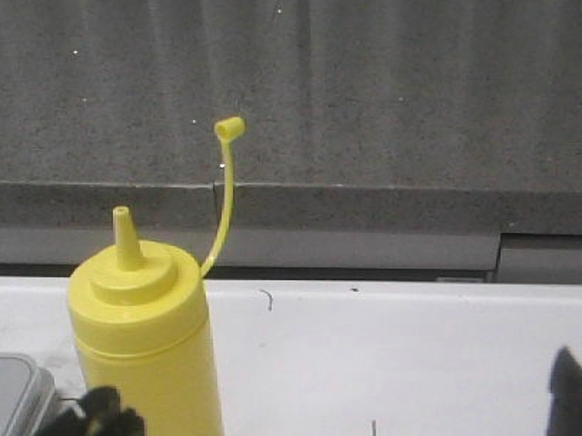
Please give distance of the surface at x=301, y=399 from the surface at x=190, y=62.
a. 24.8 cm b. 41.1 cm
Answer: b
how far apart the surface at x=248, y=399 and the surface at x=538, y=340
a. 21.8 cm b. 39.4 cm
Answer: a
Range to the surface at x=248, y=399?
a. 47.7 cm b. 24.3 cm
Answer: a
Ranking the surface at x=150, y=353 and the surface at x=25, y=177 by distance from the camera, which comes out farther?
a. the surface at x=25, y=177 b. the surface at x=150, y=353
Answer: a
